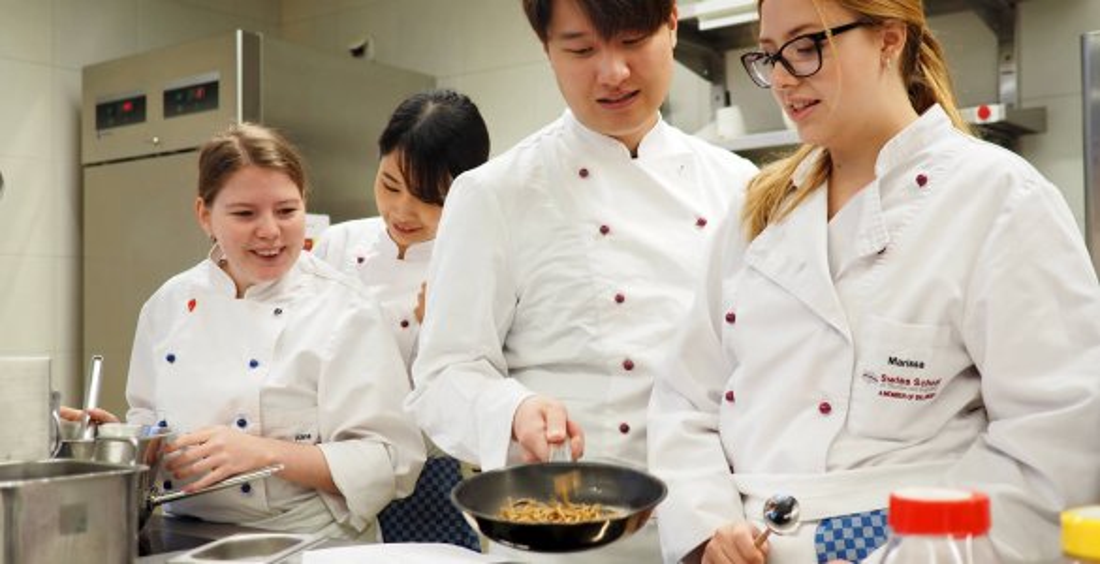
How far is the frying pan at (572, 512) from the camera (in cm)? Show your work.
Edges: (451, 498), (667, 491)
Actual size ≈ 21.2 cm
Size in the image = √((667 − 451)² + (498 − 491)²) = 216 px
Focal length ≈ 1030 px
Depth = focal length × actual size ÷ size in the image = 1030 × 21.2 ÷ 216 = 101.1 cm
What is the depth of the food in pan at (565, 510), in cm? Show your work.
Edges: (499, 509), (616, 516)
Actual size ≈ 11.3 cm
Size in the image = √((616 − 499)² + (516 − 509)²) = 117 px
Depth = focal length × actual size ÷ size in the image = 1030 × 11.3 ÷ 117 = 99.5 cm
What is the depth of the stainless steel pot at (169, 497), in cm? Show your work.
Edges: (91, 452), (282, 470)
Actual size ≈ 25.4 cm
Size in the image = √((282 − 91)² + (470 − 452)²) = 192 px
Depth = focal length × actual size ÷ size in the image = 1030 × 25.4 ÷ 192 = 136.3 cm
